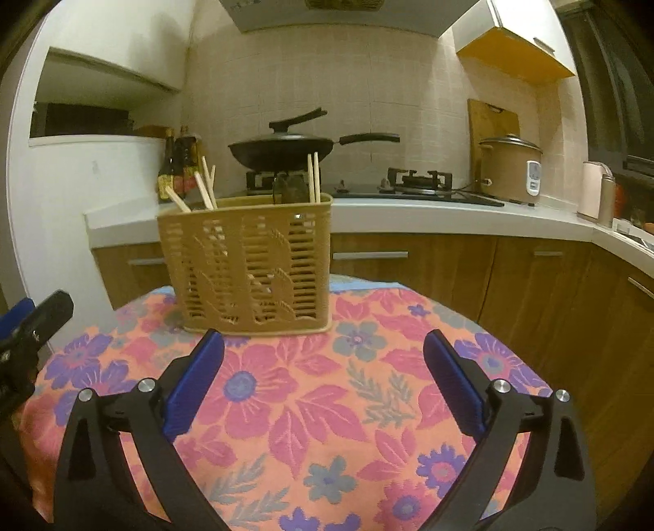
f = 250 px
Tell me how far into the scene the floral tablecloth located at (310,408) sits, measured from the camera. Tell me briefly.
I'd estimate 0.183 meters.
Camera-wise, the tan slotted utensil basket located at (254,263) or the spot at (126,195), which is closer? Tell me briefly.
Should be the tan slotted utensil basket located at (254,263).
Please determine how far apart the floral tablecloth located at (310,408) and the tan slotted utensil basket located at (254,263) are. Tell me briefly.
That's roughly 0.144 meters.
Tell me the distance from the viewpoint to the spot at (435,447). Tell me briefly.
Approximately 0.139 meters.
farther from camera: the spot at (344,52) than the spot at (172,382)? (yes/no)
Yes.
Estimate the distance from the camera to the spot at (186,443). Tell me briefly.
The spot at (186,443) sits about 0.137 meters away.
